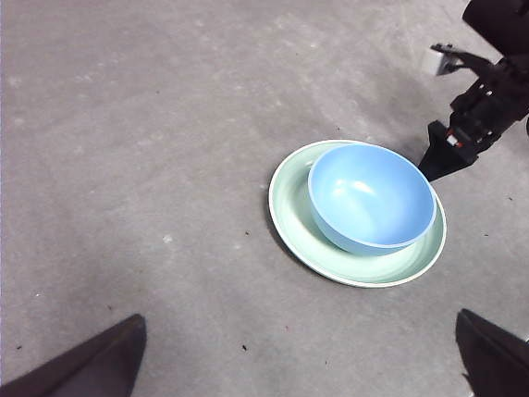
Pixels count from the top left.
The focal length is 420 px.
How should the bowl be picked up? Grip it by the rim
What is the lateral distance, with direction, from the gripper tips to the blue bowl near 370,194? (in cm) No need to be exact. right by 8 cm
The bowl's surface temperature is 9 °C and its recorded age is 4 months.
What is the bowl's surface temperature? 9 °C
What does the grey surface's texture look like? Mottled, with small specks
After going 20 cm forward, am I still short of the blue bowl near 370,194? yes
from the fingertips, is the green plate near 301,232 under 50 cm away yes
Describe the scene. A blue bowl rests on a pale green plate on a plain grey surface. A hand with dark painted nails and a large ring reaches in from the upper right. Dark, blurry gripper fingers show at the lower corners.
